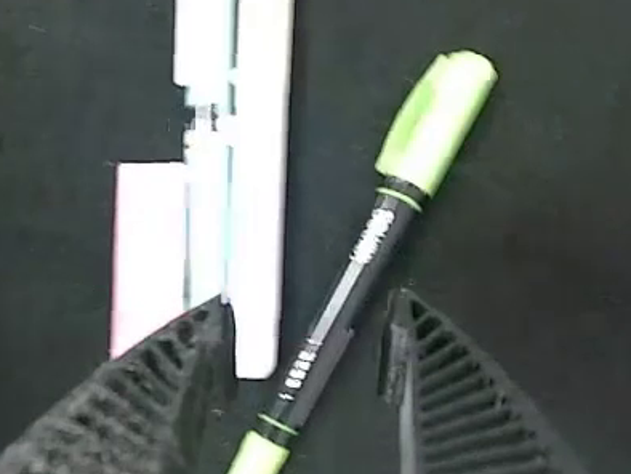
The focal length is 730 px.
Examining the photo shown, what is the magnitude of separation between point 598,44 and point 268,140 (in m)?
0.09

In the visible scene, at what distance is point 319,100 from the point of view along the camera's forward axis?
0.667 ft

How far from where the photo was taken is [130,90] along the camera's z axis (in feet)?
0.68

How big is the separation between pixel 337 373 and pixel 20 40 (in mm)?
132

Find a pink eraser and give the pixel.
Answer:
(146,252)

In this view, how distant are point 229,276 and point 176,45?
0.07m

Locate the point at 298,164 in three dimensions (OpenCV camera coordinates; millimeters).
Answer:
(-5, -20, 201)

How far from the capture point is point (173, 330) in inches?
4.69

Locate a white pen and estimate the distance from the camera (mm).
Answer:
(263,122), 193 mm

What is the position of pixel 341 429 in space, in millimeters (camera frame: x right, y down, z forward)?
(7, 50, 191)

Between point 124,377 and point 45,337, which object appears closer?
point 124,377

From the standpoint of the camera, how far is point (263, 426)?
0.607ft

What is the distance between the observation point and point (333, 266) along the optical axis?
19.7 centimetres

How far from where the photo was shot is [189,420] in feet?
0.36

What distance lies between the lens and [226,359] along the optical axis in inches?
4.97

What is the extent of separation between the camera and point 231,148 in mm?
196

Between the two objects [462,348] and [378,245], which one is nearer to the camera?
[462,348]

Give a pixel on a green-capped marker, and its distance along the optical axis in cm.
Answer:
[354, 290], 19.0 cm

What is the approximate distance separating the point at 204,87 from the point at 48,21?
0.174 feet

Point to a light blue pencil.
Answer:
[205,90]
